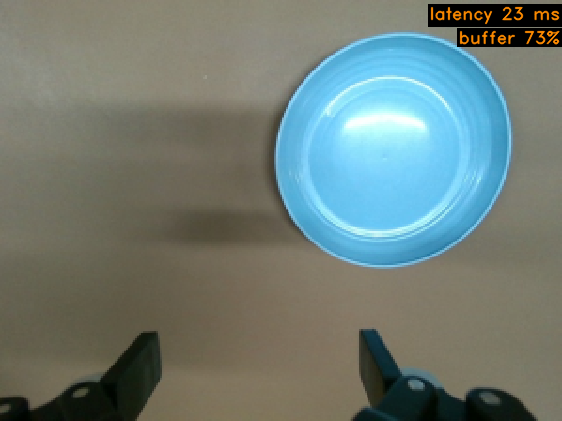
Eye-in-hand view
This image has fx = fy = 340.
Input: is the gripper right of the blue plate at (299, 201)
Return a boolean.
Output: False
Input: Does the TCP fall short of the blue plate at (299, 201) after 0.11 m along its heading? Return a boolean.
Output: True
